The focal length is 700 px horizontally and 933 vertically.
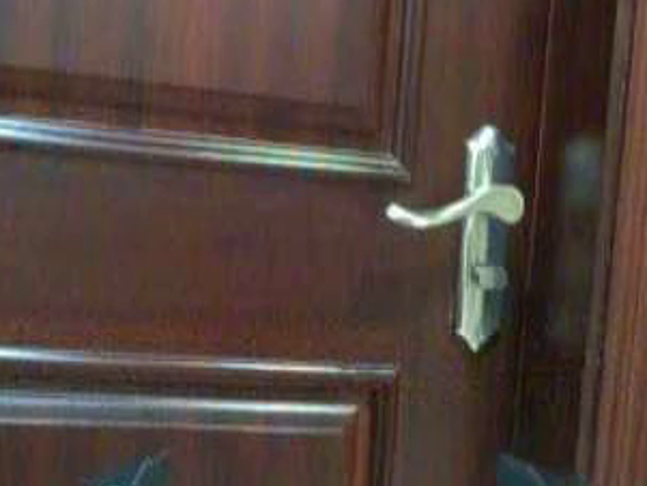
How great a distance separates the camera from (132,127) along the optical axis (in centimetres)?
54.9

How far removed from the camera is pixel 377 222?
0.597 meters

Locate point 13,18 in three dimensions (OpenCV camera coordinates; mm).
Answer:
(-236, -129, 525)

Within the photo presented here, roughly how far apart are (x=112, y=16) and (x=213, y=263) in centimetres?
16.6

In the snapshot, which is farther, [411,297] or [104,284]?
[411,297]

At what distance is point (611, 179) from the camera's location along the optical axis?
53.3 centimetres

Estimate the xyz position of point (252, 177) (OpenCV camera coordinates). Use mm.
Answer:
(-58, -41, 572)

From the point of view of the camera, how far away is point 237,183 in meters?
0.570

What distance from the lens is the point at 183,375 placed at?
57.3 centimetres

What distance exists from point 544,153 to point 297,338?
0.791 ft

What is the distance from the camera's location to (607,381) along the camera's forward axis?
0.530m

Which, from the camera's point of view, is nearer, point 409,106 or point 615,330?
point 615,330

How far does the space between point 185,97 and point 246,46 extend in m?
0.058

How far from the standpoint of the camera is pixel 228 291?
57.5 centimetres

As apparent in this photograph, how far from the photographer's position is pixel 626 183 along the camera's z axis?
52.3 centimetres

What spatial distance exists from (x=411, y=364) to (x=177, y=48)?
0.921ft

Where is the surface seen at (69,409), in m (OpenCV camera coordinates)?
(-0.204, 0.100, 0.556)

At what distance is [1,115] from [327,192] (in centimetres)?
26.1

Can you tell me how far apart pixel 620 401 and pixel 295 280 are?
0.259 meters

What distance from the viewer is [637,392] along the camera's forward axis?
527 mm
